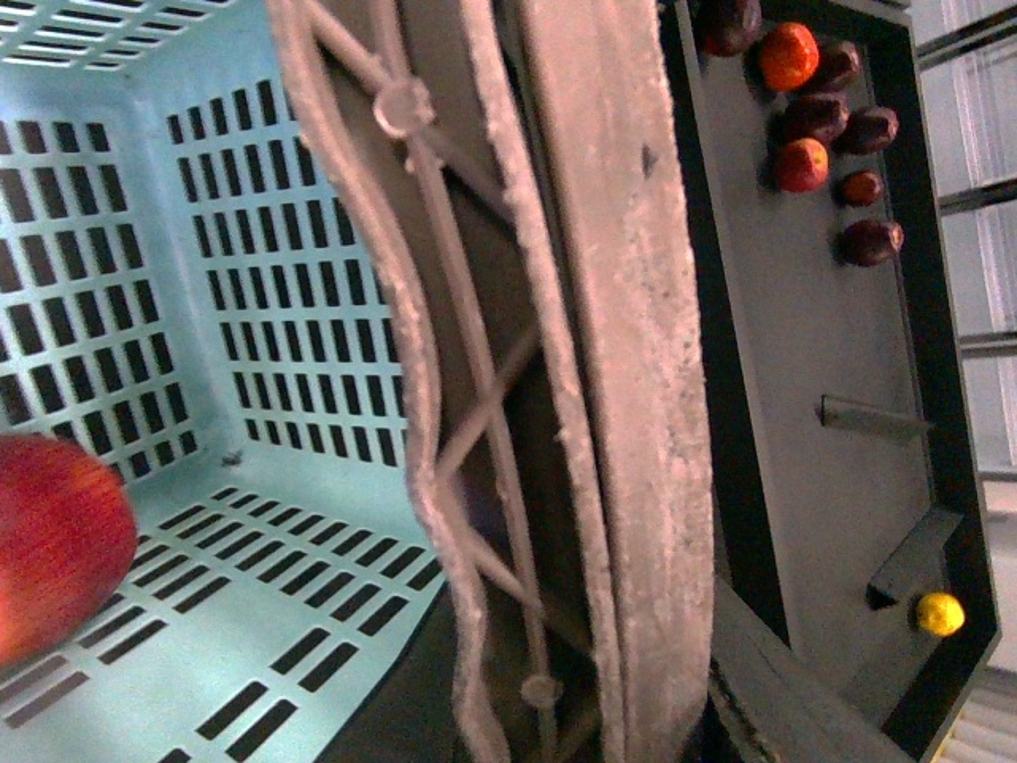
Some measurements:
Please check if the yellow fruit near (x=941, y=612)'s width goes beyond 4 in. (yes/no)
no

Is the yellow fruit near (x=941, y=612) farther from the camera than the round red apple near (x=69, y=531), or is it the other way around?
the yellow fruit

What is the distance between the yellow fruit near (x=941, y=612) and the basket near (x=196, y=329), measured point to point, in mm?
around 1243 mm

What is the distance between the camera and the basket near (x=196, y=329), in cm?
around 33.6 cm

